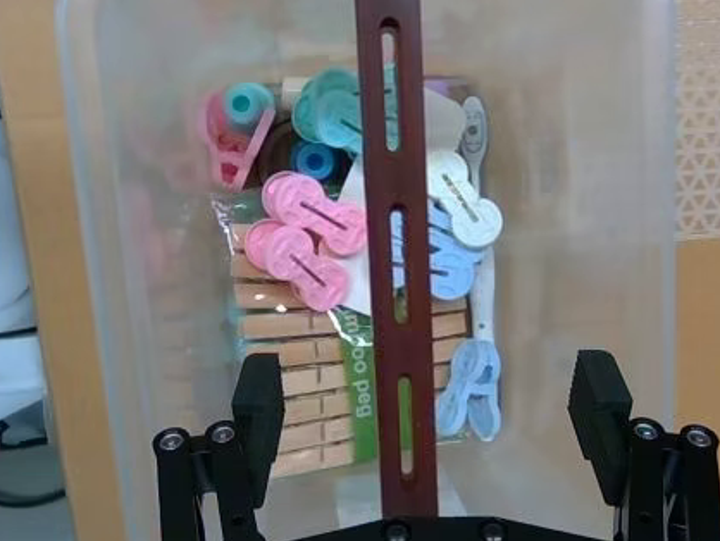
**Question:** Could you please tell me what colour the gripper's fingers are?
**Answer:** The gripper's fingers are black.

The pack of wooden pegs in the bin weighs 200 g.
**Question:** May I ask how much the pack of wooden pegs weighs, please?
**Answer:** 200 g

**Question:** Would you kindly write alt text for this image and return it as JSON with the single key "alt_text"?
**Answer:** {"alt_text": "Overhead view from a robot gripper of a translucent bin containing wooden pegs and colourful plastic items"}

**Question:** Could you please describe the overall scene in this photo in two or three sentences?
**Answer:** A translucent plastic bin is seen from above, holding a pack of wooden pegs along with an assortment of pink, blue, white and teal plastic items. A dark reddish-brown slotted bar runs down the middle of the view, and two black gripper fingers reach in from the bottom. The bin appears to rest on a light brown surface.

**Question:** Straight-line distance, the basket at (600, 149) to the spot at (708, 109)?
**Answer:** 17.6 centimetres.

